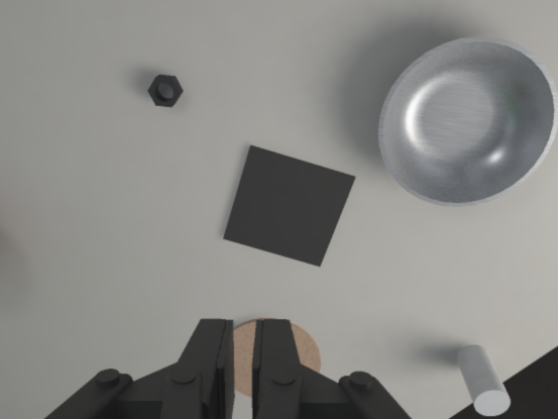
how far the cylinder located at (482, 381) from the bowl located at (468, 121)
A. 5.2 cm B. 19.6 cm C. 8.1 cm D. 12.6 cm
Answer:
B
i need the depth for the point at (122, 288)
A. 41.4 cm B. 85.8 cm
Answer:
A
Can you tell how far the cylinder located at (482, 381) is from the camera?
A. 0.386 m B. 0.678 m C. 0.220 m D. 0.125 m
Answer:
A
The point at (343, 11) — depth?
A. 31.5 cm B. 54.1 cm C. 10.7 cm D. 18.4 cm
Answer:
A
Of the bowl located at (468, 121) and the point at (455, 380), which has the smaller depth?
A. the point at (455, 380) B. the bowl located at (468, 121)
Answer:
B
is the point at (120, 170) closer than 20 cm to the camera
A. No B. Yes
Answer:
A
